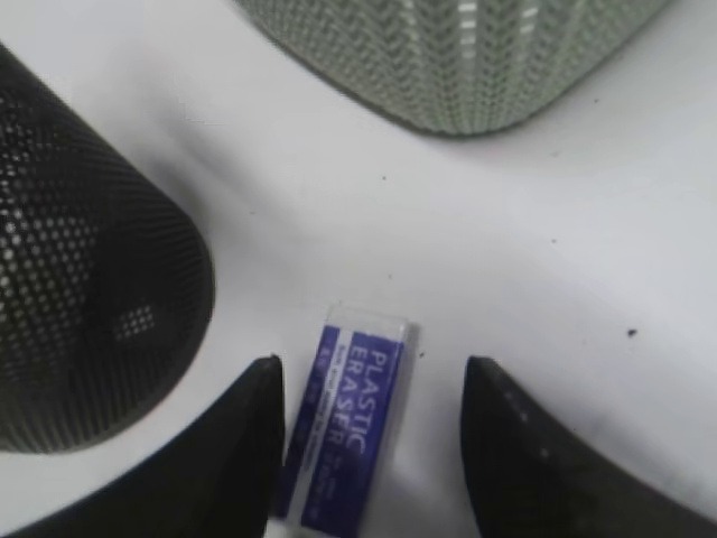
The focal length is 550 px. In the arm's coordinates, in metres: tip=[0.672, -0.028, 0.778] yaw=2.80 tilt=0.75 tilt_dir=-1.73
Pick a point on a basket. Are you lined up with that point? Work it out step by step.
Basket: at (448, 56)
Where the gripper would land if lowered straight down: (371, 410)
Error right in the picture ≈ 0.020 m
Error up in the picture ≈ 0.061 m
Picture right, in the arm's axes = (cos(yaw), sin(yaw)) = (cos(2.80), sin(2.80)) = (-0.942, 0.335)
Picture up, in the arm's axes = (-sin(yaw), cos(yaw)) = (-0.335, -0.942)
Move = error right × picture right + error up × picture up = 0.020 × (-0.942, 0.335) + 0.061 × (-0.335, -0.942) = (-0.039, -0.051) m
Target = tip + move = (0.672, -0.028) + (-0.039, -0.051) = (0.633, -0.079) m
Distance to move = √((-0.039)² + (-0.051)²) = 0.064 m
Lined up (within 0.02 m)? 0.064 ≥ 0.02, so no
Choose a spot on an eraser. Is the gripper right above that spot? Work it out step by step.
Eraser: at (346, 424)
Where the gripper would land if lowered straight down: (371, 410)
Error right in the picture ≈ -0.005 m
Error up in the picture ≈ -0.003 m
Picture right, in the arm's axes = (cos(yaw), sin(yaw)) = (cos(2.80), sin(2.80)) = (-0.942, 0.335)
Picture up, in the arm's axes = (-sin(yaw), cos(yaw)) = (-0.335, -0.942)
Move = error right × picture right + error up × picture up = -0.005 × (-0.942, 0.335) + (-0.003) × (-0.335, -0.942) = (0.006, 0.001) m
Target = tip + move = (0.672, -0.028) + (0.006, 0.001) = (0.678, -0.027) m
Distance to move = √(0.006² + 0.001²) = 0.006 m
Lined up (within 0.02 m)? 0.006 < 0.02, so yes
